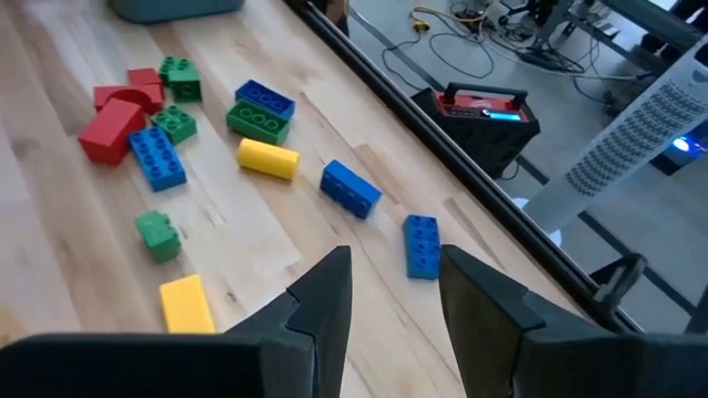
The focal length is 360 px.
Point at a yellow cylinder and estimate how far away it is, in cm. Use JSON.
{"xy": [263, 158], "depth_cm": 37.4}
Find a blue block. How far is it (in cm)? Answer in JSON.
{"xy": [345, 187], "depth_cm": 37.2}
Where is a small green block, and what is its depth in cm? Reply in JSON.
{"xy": [160, 238], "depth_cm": 29.2}
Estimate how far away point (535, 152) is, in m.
2.12
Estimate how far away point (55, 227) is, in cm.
30.6
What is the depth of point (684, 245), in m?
1.89
